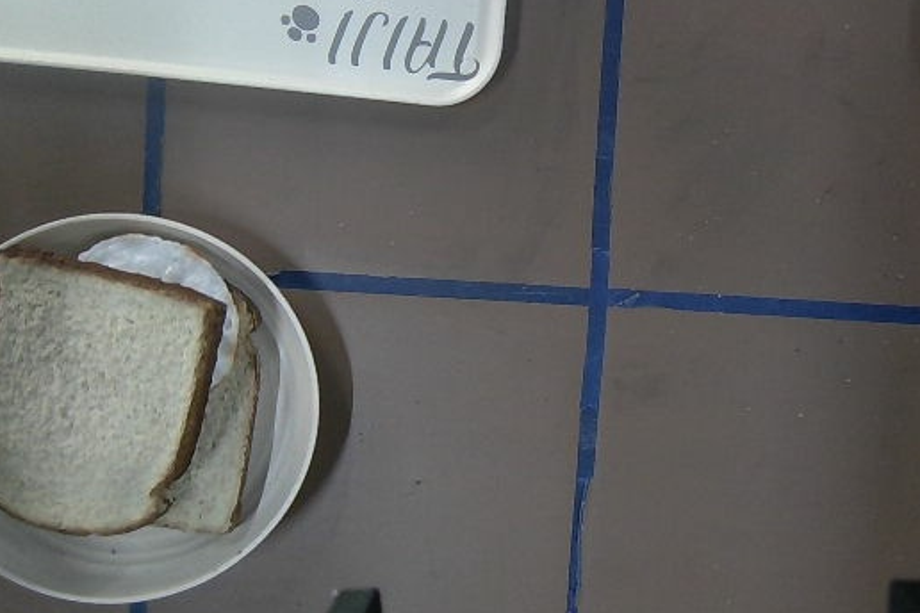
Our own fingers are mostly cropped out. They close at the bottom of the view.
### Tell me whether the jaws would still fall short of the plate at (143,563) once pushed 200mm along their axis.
Yes.

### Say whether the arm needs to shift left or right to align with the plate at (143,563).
I'd say left.

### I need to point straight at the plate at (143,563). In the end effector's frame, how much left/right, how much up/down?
It's 247mm to the left and 117mm down.

